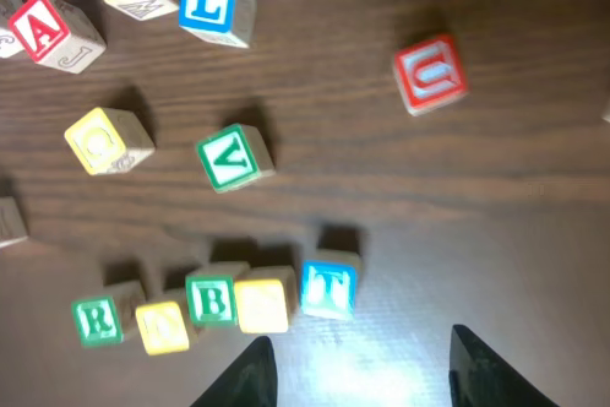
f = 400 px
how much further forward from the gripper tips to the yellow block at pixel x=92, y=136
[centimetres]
15.7 centimetres.
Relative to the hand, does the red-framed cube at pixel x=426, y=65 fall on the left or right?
Right.
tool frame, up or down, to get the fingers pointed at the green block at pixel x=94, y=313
Down.
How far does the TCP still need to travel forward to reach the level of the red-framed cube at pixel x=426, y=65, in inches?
5.7 inches.
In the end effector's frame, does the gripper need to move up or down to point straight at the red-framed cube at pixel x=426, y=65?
Up.
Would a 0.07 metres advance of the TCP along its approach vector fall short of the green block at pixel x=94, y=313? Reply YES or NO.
YES.
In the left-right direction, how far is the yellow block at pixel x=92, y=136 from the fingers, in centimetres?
Left: 15.2 centimetres.
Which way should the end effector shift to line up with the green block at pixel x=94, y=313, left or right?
Left.
